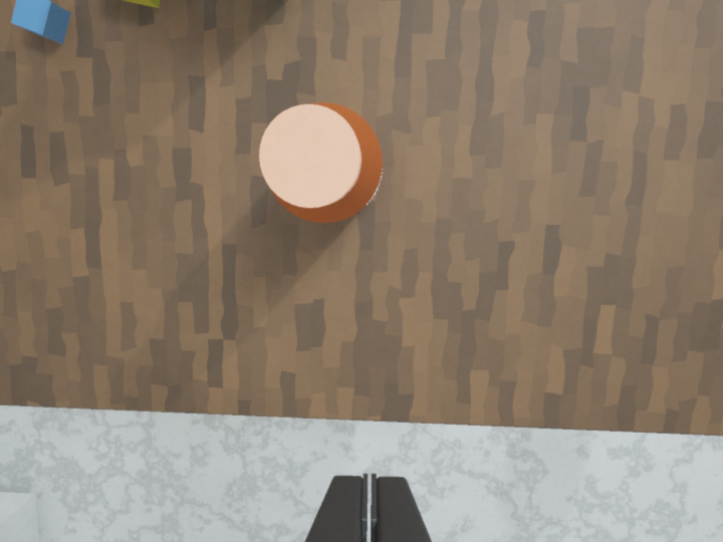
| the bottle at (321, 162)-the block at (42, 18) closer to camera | the bottle |
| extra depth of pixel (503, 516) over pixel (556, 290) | 32.3 inches |
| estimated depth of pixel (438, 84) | 10.5 inches |
